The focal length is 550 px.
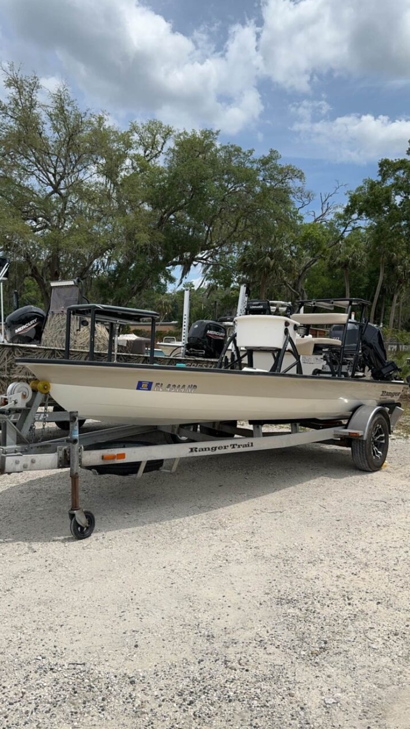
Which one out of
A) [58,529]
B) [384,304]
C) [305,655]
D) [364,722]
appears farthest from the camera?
[384,304]

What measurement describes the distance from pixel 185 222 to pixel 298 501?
21.2m

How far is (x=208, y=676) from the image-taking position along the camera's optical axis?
2.58 m

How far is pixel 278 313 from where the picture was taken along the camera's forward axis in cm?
696

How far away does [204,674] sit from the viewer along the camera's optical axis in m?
2.59

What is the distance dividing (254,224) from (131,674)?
2492 cm

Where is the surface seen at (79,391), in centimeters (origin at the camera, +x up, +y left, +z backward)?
(-21, 99, -437)

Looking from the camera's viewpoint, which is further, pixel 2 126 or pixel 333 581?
pixel 2 126

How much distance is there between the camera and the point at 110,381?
4.40m

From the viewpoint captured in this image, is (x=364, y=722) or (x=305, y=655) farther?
(x=305, y=655)

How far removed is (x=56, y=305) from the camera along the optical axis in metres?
8.35

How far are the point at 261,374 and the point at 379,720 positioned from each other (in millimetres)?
3196

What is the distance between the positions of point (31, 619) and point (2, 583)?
0.52 m

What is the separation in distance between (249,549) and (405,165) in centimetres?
1684

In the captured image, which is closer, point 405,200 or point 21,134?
point 405,200

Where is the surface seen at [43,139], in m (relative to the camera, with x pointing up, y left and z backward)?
(9.01, 6.49, -22.27)

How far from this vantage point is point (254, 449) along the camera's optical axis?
5.58 meters

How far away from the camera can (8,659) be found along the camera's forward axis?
2.66 metres

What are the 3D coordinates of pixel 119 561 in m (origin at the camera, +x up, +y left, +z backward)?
(-1.38, 0.60, -3.84)

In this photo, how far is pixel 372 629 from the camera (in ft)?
10.0

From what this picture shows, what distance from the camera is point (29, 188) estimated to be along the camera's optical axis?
22.3 metres

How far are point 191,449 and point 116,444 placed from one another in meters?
0.67

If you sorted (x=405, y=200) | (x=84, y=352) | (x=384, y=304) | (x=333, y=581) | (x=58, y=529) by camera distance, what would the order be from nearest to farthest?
(x=333, y=581), (x=58, y=529), (x=84, y=352), (x=405, y=200), (x=384, y=304)
